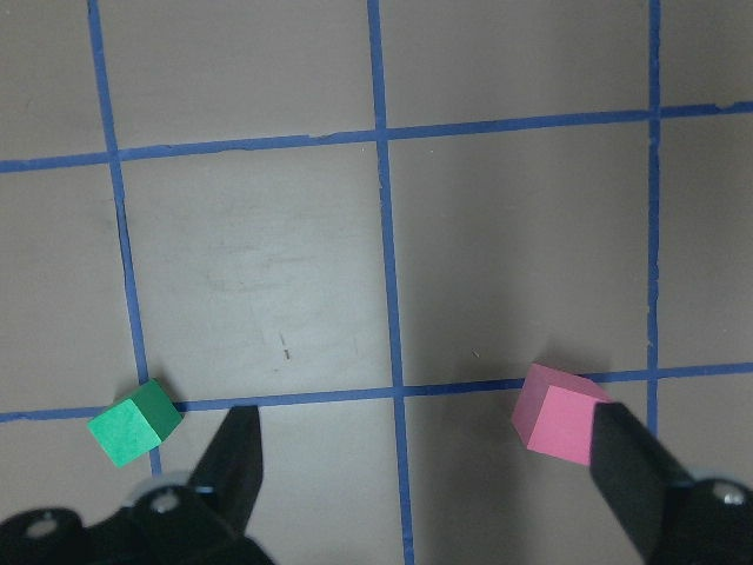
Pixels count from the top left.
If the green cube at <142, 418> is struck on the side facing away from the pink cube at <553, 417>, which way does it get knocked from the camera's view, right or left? right
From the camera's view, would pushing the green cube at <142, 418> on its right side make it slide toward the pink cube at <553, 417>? no
